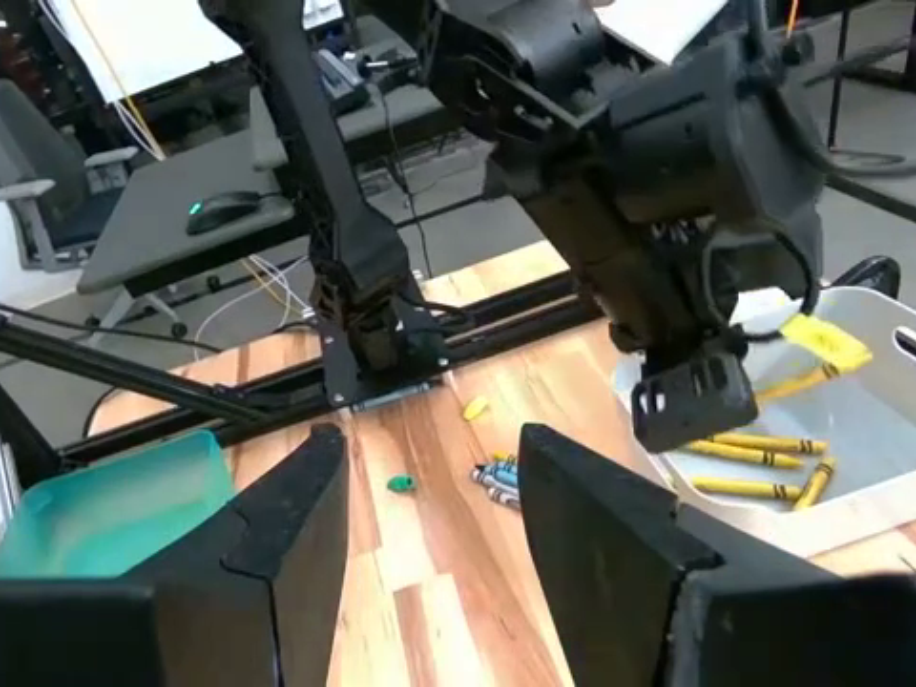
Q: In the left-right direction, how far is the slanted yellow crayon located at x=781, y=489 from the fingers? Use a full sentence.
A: The lateral shift required before the jaws line up with the slanted yellow crayon located at x=781, y=489 is 25.1 centimeters to the right.
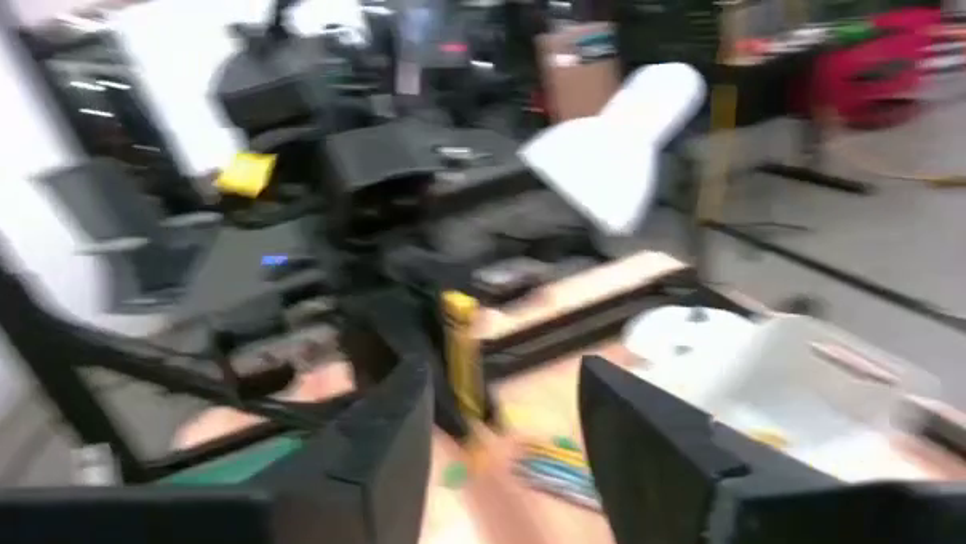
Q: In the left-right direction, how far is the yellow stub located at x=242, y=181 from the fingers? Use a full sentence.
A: The lateral shift required before the jaws line up with the yellow stub located at x=242, y=181 is 12.9 centimeters to the left.
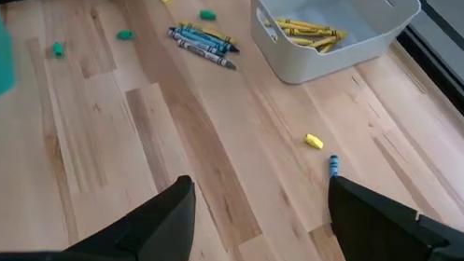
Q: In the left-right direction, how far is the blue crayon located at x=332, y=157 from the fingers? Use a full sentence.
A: The lateral shift required before the jaws line up with the blue crayon located at x=332, y=157 is 10.2 centimeters to the right.
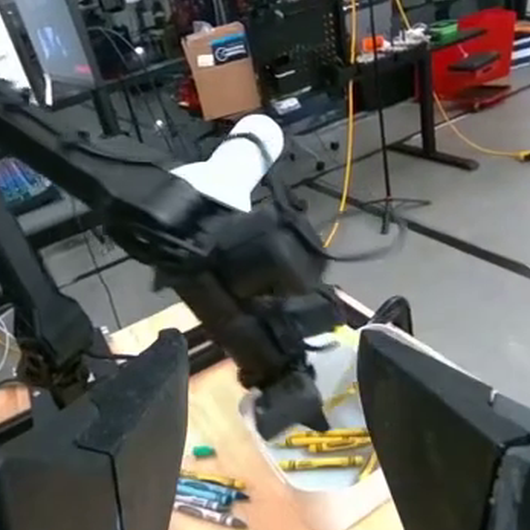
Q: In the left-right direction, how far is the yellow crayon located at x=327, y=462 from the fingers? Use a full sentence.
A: The lateral shift required before the jaws line up with the yellow crayon located at x=327, y=462 is 8.4 centimeters to the right.
